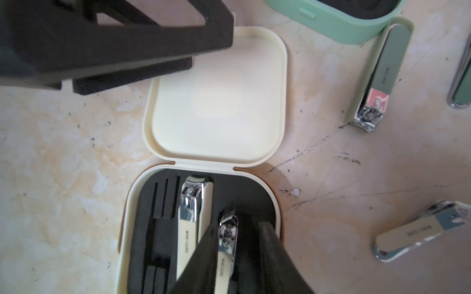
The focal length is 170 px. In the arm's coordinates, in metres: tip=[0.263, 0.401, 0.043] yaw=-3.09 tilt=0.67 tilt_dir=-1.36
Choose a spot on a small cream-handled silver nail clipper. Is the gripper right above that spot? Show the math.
Small cream-handled silver nail clipper: at (226, 254)
Where the gripper would land: (238, 232)
Offset right in the image ≈ -0.008 m
Offset up in the image ≈ -0.013 m
Image right, in the arm's axes = (cos(yaw), sin(yaw)) = (cos(-3.09), sin(-3.09)) = (-0.999, -0.052)
Image up, in the arm's axes = (-sin(yaw), cos(yaw)) = (0.052, -0.999)
Move = offset right × image right + offset up × image up = -0.008 × (-0.999, -0.052) + (-0.013) × (0.052, -0.999) = (0.007, 0.013) m
Target = tip + move = (0.263, 0.401) + (0.007, 0.013) = (0.270, 0.414) m
Length of the move = √(0.007² + 0.013²) = 0.015 m
Lined up (within 0.02 m)? 0.015 < 0.02, so yes
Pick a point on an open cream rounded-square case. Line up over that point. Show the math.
Open cream rounded-square case: at (130, 211)
Where the gripper would land: (238, 232)
Offset right in the image ≈ -0.078 m
Offset up in the image ≈ 0.010 m
Image right, in the arm's axes = (cos(yaw), sin(yaw)) = (cos(-3.09), sin(-3.09)) = (-0.999, -0.052)
Image up, in the arm's axes = (-sin(yaw), cos(yaw)) = (0.052, -0.999)
Move = offset right × image right + offset up × image up = -0.078 × (-0.999, -0.052) + 0.010 × (0.052, -0.999) = (0.078, -0.006) m
Target = tip + move = (0.263, 0.401) + (0.078, -0.006) = (0.341, 0.395) m
Length of the move = √(0.078² + (-0.006)²) = 0.078 m
Already lined up (within 0.02 m)? 0.078 ≥ 0.02, so no
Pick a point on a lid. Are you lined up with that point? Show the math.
Lid: at (216, 102)
Where the gripper would land: (238, 232)
Offset right in the image ≈ -0.019 m
Offset up in the image ≈ 0.090 m
Image right, in the arm's axes = (cos(yaw), sin(yaw)) = (cos(-3.09), sin(-3.09)) = (-0.999, -0.052)
Image up, in the arm's axes = (-sin(yaw), cos(yaw)) = (0.052, -0.999)
Move = offset right × image right + offset up × image up = -0.019 × (-0.999, -0.052) + 0.090 × (0.052, -0.999) = (0.024, -0.089) m
Target = tip + move = (0.263, 0.401) + (0.024, -0.089) = (0.287, 0.312) m
Length of the move = √(0.024² + (-0.089)²) = 0.092 m
Lined up (within 0.02 m)? 0.092 ≥ 0.02, so no
